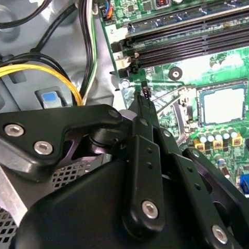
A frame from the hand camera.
Q1. Determine the distance from pixel x=86, y=38 to the thin socket lever at pixel x=171, y=101. Report lengths in millimetres.
A1. 89 mm

Q2. please estimate depth for the thin socket lever at pixel x=171, y=101
Report lengths in millimetres.
A2. 185 mm

Q3. Given 240 mm, is pixel x=153, y=18 nearer the camera than that? (yes/no)
A3. yes

Q4. Roughly how far is pixel x=112, y=143 from pixel x=153, y=18 in the actual scene (millimetres)?
A4. 91 mm

Q5. Estimate depth: pixel x=86, y=38. Report lengths in millimetres.
A5. 155 mm

Q6. is pixel x=196, y=114 nearer to camera compared to pixel x=172, y=195
(yes/no)
A6. no

Q7. i need the depth for pixel x=129, y=26
Report lengths in millimetres.
A7. 142 mm

Q8. Estimate the distance from the camera to pixel x=73, y=190. Report lengths in millimetres.
A8. 65 mm

